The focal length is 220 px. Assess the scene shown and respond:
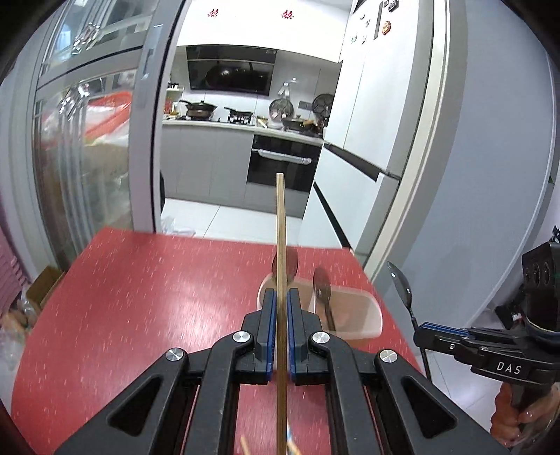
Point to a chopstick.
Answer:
(280, 245)

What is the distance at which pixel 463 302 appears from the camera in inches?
17.64

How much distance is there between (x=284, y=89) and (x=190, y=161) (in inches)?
48.53

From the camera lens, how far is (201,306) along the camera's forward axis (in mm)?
365

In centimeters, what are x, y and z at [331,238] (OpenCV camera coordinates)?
(21.3, -0.5, 92.4)

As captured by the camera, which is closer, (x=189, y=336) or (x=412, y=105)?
(x=189, y=336)

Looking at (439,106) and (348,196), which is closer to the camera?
(439,106)

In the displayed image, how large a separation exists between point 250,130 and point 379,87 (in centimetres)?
132.3

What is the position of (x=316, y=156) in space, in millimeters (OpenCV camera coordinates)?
(304, -742, 1821)

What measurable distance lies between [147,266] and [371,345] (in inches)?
19.48

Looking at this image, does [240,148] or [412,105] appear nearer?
[412,105]

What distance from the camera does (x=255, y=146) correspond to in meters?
1.75

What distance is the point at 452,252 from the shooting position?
512mm

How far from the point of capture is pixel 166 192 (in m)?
1.93

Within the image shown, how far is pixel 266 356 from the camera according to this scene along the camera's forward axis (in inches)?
2.90

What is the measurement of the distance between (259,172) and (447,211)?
1.66m

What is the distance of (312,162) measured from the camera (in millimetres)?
1841

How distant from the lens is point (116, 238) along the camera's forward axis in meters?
0.46
